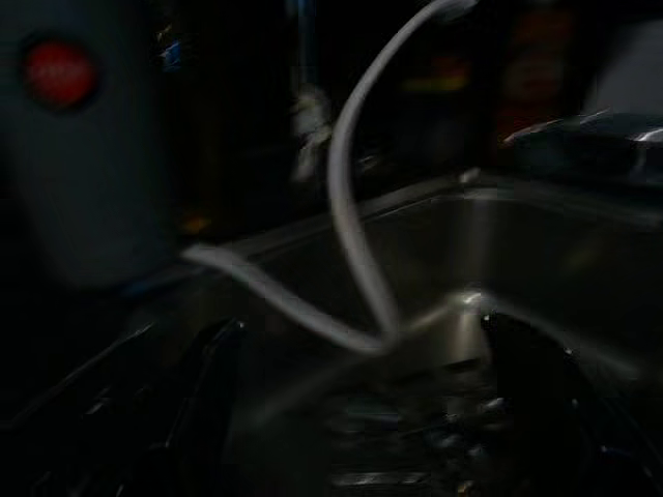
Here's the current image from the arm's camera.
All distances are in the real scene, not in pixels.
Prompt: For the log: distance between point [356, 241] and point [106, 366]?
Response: 19.1 cm.

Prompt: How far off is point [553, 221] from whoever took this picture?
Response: 54.3 cm.

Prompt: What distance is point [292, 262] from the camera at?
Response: 45.6 cm.

